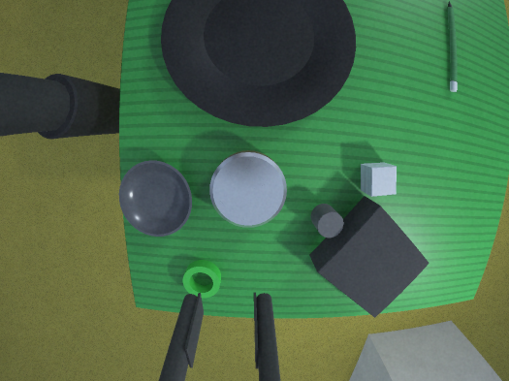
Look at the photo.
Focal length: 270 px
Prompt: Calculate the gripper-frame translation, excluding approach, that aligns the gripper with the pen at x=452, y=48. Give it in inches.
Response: right 11.7 inches, up 7.5 inches

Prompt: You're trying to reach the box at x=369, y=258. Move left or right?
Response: right

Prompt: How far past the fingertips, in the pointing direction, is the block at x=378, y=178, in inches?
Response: 8.0 inches

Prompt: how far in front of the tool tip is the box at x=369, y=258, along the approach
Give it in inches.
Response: 7.2 inches

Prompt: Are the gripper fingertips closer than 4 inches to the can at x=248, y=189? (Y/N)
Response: N

